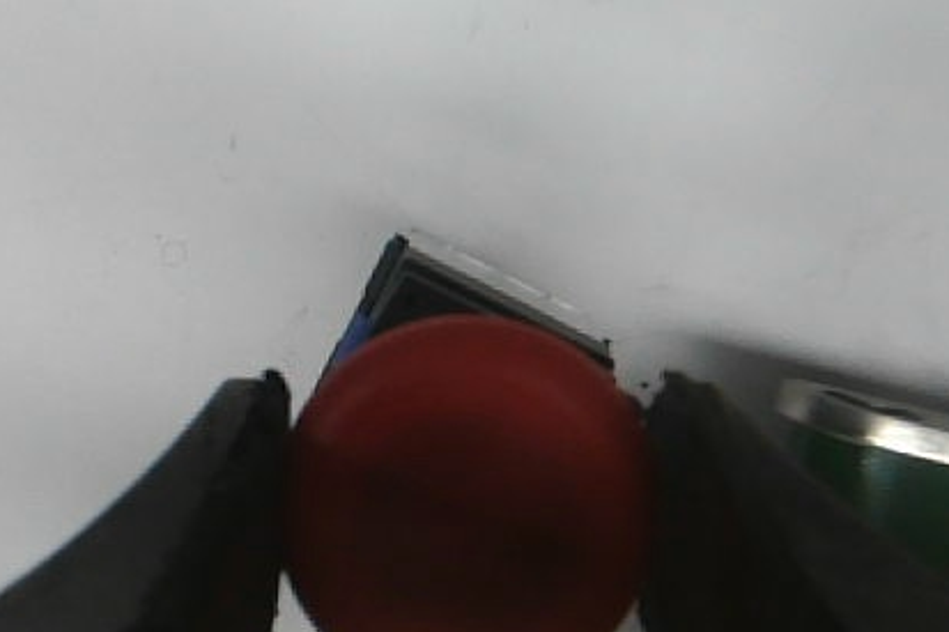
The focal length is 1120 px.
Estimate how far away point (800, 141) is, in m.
0.234
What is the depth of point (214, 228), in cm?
23.4
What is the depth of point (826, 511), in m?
0.094
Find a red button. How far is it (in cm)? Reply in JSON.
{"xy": [469, 492], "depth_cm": 11.5}
